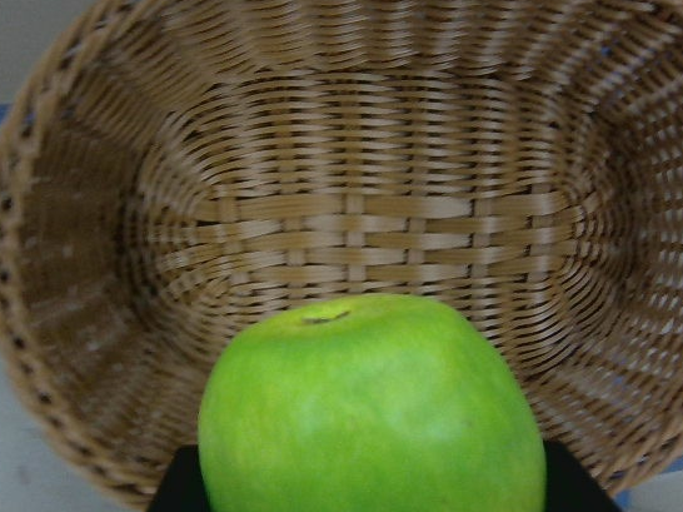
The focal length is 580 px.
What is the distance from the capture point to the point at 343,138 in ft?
0.951

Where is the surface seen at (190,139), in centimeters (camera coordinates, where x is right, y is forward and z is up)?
(-7.2, 27.7, 5.6)

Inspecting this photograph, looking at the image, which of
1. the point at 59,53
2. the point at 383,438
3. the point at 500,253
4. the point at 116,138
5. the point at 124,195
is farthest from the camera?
the point at 500,253

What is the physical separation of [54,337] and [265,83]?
0.148 metres

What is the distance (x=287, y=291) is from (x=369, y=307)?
14.1 centimetres

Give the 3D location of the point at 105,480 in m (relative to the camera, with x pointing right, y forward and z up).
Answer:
(-0.092, 0.225, -0.088)

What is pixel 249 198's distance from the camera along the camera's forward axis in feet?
0.933

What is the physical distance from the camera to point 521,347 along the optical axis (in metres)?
0.320

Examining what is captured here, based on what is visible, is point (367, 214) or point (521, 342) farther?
point (521, 342)

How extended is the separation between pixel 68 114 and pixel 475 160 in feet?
0.634

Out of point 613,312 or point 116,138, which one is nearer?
point 116,138

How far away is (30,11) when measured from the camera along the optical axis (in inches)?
10.35

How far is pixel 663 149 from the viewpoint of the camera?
12.07 inches

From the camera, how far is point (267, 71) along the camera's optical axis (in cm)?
27.8

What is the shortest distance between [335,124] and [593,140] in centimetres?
14.2

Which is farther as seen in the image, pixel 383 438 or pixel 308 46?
pixel 308 46

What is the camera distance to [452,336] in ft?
0.463

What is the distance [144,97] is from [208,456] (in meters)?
0.174

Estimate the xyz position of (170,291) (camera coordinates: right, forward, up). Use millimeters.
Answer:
(-84, 284, -17)

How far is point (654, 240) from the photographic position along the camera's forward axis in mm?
319

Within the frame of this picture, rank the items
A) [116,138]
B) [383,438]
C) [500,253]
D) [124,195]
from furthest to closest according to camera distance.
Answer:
1. [500,253]
2. [124,195]
3. [116,138]
4. [383,438]

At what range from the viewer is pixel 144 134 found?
267 millimetres
